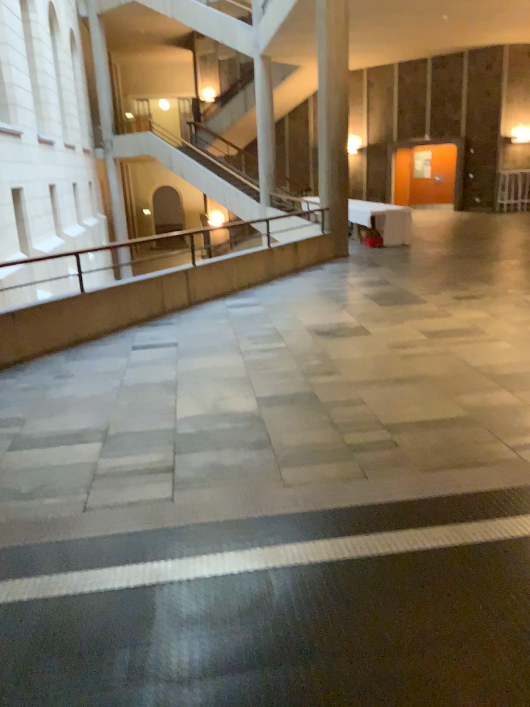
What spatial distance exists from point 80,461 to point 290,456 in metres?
1.26

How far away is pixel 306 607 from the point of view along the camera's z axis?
7.17 feet

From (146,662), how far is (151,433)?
1.98 meters

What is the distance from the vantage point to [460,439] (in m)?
3.56

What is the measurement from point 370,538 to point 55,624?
1.32 meters

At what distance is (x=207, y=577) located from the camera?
240 cm

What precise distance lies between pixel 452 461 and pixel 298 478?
88cm

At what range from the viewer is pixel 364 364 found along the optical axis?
16.0 ft

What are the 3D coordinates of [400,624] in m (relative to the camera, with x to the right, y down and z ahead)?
(0.48, 0.98, 2.07)

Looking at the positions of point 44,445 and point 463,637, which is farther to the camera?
point 44,445

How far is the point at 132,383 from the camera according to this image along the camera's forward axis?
4723 millimetres

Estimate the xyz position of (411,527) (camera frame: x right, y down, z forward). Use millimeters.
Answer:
(669, 825, 2662)

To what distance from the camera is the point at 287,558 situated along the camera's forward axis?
2500mm

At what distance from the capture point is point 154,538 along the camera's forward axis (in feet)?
8.89

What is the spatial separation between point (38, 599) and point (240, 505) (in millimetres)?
1013

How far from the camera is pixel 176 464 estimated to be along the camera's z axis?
3.42 m

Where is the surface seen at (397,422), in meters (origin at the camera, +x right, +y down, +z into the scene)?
(0.87, 0.50, 3.83)

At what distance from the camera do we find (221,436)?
12.3 feet

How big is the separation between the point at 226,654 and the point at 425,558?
94 centimetres
